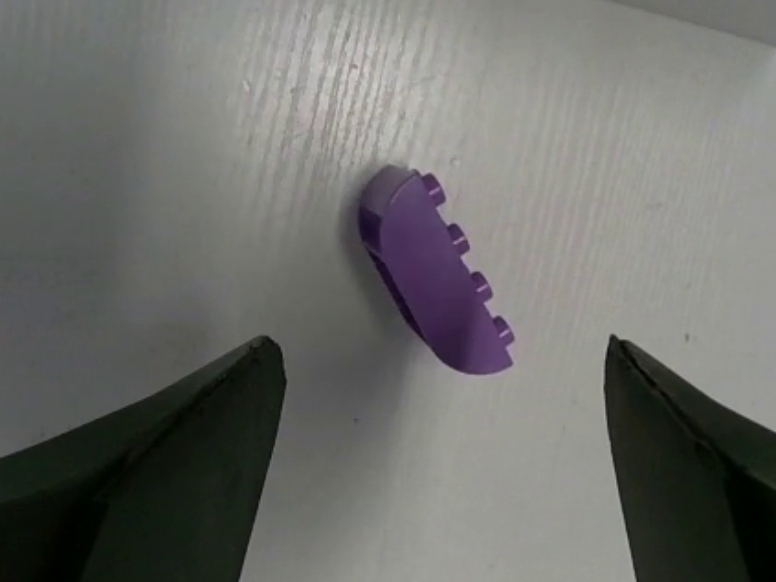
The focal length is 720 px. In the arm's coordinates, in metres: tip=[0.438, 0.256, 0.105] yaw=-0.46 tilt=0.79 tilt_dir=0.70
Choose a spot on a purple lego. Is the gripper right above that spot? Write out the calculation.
Purple lego: pixel (417, 250)
Where the gripper would land: (355, 284)
Offset right in the picture: about 0.011 m
Offset up in the picture: about 0.014 m
Picture right, in the arm's axes = (cos(yaw), sin(yaw)) = (cos(-0.46), sin(-0.46)) = (0.896, -0.444)
Picture up, in the arm's axes = (-sin(yaw), cos(yaw)) = (0.444, 0.896)
Move = offset right * picture right + offset up * picture up = 0.011 * (0.896, -0.444) + 0.014 * (0.444, 0.896) = (0.016, 0.008) m
Target = tip + move = (0.438, 0.256) + (0.016, 0.008) = (0.454, 0.264) m
Length of the move = sqrt(0.016^2 + 0.008^2) = 0.018 m
Lined up (within 0.02 m)? 0.018 < 0.02, so yes
